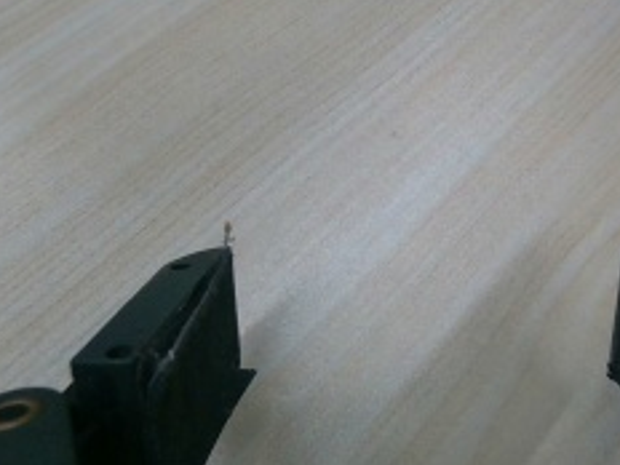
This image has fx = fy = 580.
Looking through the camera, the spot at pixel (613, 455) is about 103 mm away.
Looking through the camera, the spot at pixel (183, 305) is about 76 mm away.
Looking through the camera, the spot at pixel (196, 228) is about 129 mm away.
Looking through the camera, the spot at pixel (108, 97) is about 144 mm away.
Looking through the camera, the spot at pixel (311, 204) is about 129 mm away.
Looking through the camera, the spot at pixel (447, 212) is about 126 mm away.
